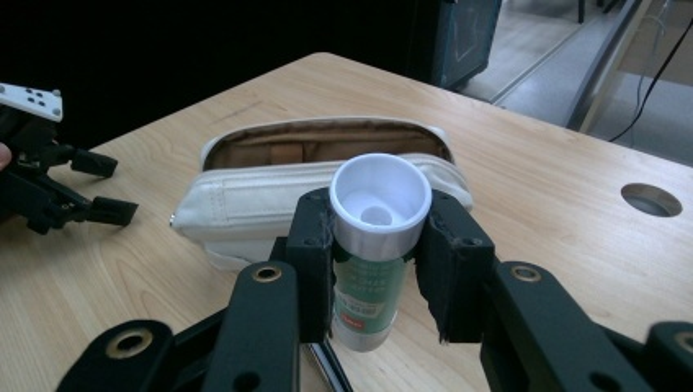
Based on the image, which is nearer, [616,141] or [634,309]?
[634,309]

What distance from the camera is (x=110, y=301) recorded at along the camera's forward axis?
0.289 metres

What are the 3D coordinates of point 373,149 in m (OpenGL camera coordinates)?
(0.022, 0.037, -0.285)

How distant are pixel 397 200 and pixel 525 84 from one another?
6.970 ft

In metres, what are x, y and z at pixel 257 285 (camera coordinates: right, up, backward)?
(-0.016, -0.017, -0.066)

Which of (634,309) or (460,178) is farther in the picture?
(634,309)

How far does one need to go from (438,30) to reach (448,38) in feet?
0.490

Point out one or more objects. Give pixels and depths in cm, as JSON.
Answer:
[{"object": "glue stick", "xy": [375, 245], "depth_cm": 8.7}]

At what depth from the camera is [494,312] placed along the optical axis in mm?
72

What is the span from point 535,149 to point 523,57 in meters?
2.084

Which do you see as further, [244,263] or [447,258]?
[244,263]

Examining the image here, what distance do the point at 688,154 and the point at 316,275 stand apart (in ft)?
6.425

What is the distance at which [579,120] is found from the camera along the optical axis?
5.025 ft

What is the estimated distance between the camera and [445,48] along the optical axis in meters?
1.474

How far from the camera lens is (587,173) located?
15.04 inches

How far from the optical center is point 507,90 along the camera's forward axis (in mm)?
1851

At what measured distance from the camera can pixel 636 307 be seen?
0.265m

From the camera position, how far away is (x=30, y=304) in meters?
0.289
